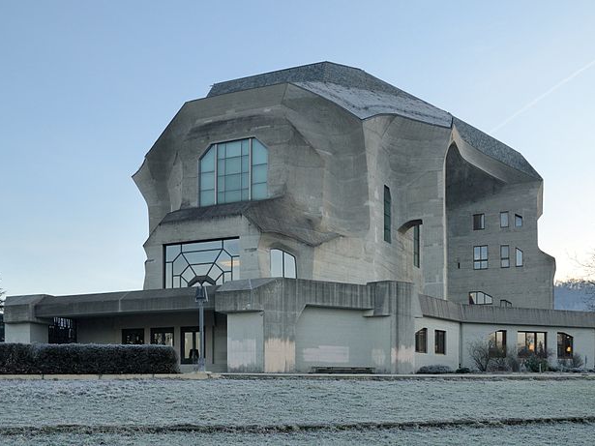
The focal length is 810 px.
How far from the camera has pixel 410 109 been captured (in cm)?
4992

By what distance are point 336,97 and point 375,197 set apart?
20.8ft

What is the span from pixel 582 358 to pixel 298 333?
21199mm

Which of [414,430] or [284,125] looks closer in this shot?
[414,430]

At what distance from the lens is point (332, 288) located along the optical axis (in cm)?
3447

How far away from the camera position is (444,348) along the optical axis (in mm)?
41024

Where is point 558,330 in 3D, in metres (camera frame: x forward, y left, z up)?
(46.78, -15.27, -6.28)

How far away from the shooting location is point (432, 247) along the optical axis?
46050mm

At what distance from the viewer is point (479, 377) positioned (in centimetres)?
2724

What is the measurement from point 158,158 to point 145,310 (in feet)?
48.1

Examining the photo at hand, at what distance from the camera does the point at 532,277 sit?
54788 mm

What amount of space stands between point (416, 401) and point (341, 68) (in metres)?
39.2

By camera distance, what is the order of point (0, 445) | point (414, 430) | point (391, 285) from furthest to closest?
point (391, 285) > point (414, 430) > point (0, 445)

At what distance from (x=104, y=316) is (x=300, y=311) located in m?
12.7

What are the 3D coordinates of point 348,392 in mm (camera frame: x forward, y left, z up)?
(20284, -1290, -4260)

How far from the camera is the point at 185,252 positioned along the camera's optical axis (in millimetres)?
42432

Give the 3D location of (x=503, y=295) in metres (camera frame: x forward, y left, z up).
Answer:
(55.81, -14.34, -5.05)

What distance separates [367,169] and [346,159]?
56.1 inches

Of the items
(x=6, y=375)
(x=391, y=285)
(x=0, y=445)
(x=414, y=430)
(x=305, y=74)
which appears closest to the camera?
(x=0, y=445)

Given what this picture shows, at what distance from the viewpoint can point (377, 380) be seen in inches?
960

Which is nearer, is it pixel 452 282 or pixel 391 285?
pixel 391 285

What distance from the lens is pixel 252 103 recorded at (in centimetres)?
4459

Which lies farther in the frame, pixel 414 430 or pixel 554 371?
pixel 554 371
